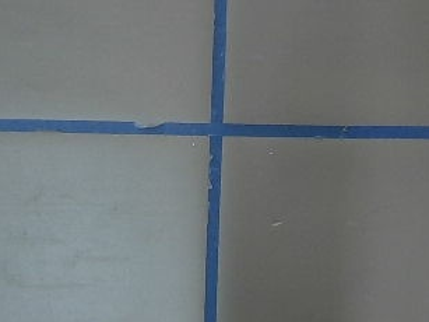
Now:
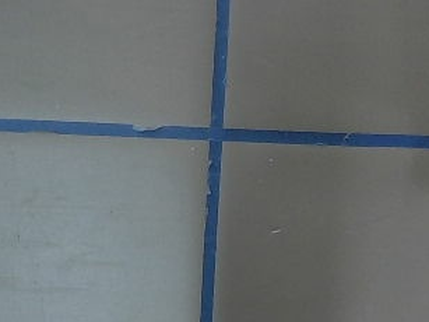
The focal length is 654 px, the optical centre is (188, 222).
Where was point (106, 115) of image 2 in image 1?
[109, 113]
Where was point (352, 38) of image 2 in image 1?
[348, 32]
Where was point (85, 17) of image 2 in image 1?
[86, 18]
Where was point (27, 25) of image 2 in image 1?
[29, 28]
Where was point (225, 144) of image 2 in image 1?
[225, 139]
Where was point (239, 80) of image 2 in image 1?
[238, 76]
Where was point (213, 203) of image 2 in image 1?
[214, 198]
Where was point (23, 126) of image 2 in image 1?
[27, 126]
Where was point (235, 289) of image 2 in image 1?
[238, 281]
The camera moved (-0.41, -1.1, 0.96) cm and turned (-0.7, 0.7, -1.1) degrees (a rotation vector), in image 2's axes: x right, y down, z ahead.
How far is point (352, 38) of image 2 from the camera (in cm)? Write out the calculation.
Same point in image 1: (348, 32)
Lens distortion: small
Corrected for the turn = (348, 32) rotated by (0.7, -0.7, 1.1) degrees = (344, 27)
Parallax in y = 27 - 38 = -11 px
Pixels from centre = 27 - 222 = -195 px
Depth = (focal length × move down - pixels from centre × move ahead) / parallax = (654 × (-1.1) - (-195) × 0.96) / (-11) = (-719.4 - (-187.2)) / (-11) = -532.2 / (-11) = 48.4 cm
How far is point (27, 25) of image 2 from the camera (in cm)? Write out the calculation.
Same point in image 1: (29, 28)
Lens distortion: small
Corrected for the turn = (29, 28) rotated by (0.7, -0.7, 1.1) degrees = (24, 16)
Parallax in y = 16 - 25 = -9 px, too small to triangulate
Depth ≈ 48.1 cm
